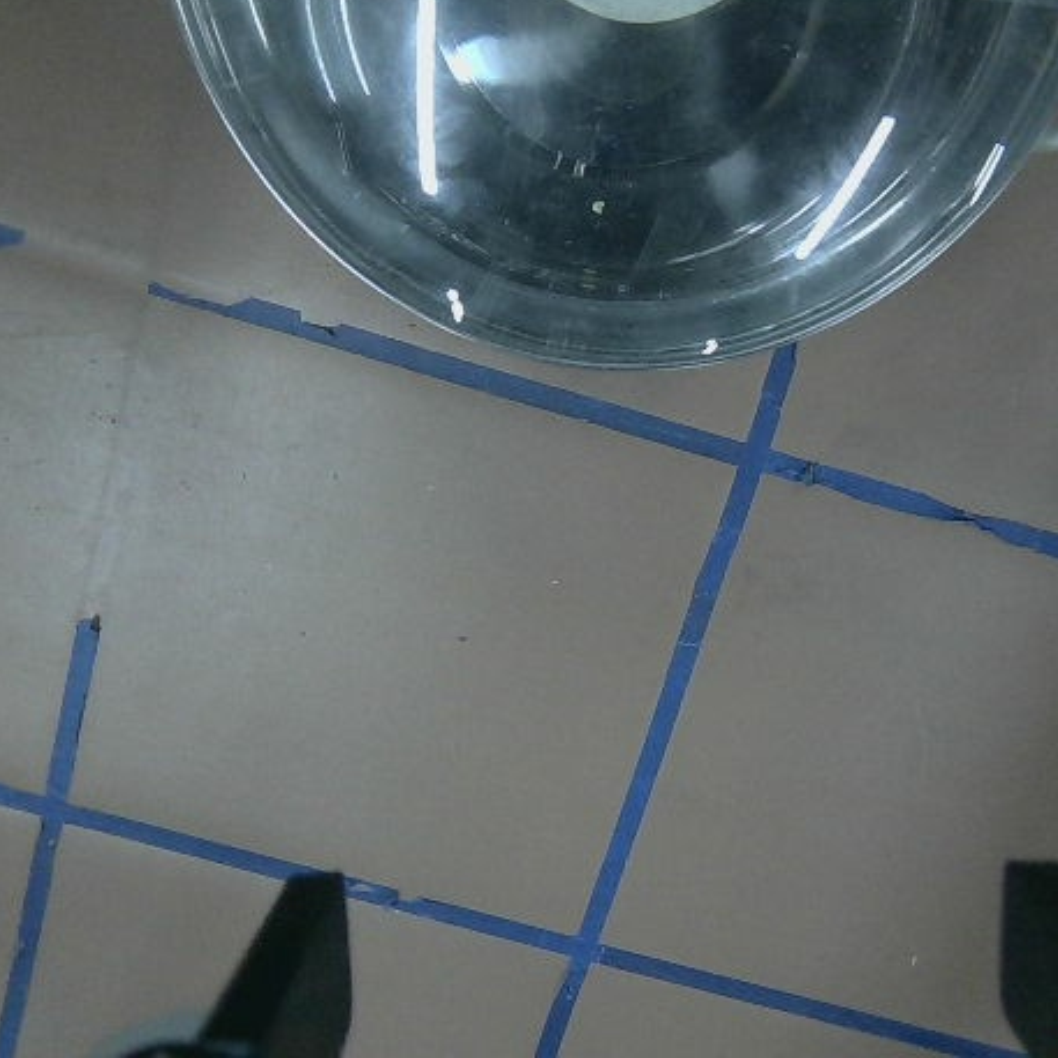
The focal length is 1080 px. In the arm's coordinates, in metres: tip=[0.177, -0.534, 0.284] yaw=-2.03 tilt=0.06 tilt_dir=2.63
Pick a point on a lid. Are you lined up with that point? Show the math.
Lid: at (612, 156)
Spot straight below the gripper: (620, 524)
Error right in the image ≈ -0.002 m
Error up in the image ≈ 0.141 m
Image right, in the arm's axes = (cos(yaw), sin(yaw)) = (cos(-2.03), sin(-2.03)) = (-0.443, -0.896)
Image up, in the arm's axes = (-sin(yaw), cos(yaw)) = (0.896, -0.443)
Move = error right × image right + error up × image up = -0.002 × (-0.443, -0.896) + 0.141 × (0.896, -0.443) = (0.127, -0.061) m
Target = tip + move = (0.177, -0.534) + (0.127, -0.061) = (0.304, -0.595) m
Distance to move = √(0.127² + (-0.061)²) = 0.141 m
Lined up (within 0.02 m)? 0.141 ≥ 0.02, so no
